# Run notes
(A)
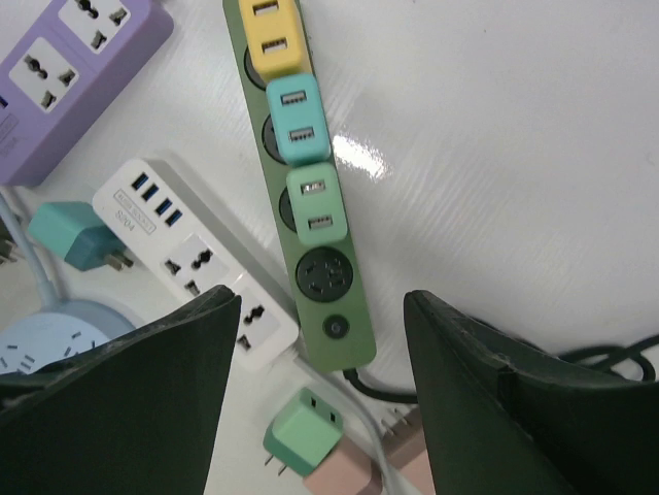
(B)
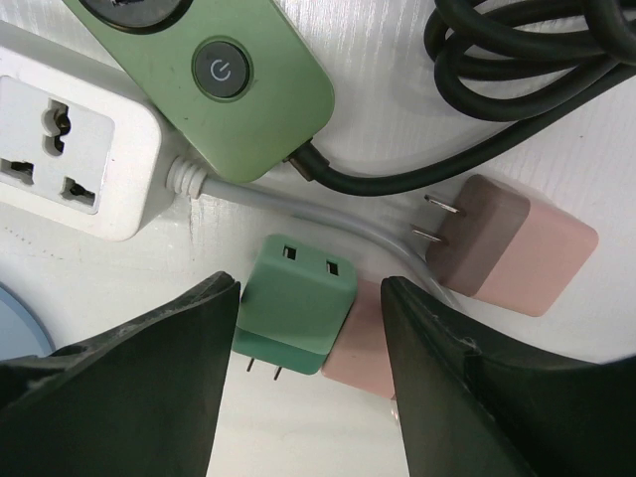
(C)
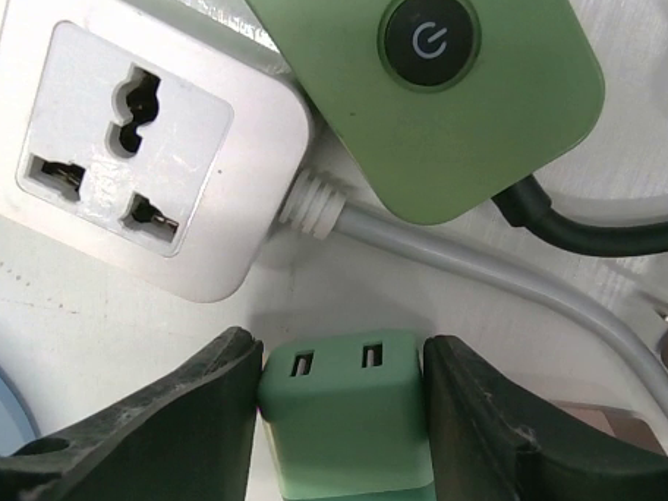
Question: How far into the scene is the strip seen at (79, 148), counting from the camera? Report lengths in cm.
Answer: 10.9

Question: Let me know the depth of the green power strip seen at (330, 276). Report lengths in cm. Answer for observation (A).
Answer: 25.7

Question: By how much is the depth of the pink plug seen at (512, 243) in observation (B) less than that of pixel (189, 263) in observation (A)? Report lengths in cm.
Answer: 12.8

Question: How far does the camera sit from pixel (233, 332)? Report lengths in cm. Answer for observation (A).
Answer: 14.5

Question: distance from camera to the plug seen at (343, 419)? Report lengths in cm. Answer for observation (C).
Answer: 12.8

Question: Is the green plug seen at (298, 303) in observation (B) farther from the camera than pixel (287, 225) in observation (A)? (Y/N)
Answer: N.

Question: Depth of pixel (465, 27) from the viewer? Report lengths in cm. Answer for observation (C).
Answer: 9.7

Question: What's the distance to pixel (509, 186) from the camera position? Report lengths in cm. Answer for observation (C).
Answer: 11.6

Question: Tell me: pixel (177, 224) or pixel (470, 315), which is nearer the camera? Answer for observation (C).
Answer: pixel (177, 224)

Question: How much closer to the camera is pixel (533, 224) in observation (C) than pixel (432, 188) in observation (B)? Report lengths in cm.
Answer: 3.1

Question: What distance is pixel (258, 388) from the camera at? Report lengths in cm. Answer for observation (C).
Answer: 13.3

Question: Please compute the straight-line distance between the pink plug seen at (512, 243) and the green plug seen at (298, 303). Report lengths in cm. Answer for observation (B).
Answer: 7.7

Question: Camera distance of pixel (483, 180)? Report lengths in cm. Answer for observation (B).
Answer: 14.0

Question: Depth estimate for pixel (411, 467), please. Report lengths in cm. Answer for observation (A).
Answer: 27.8

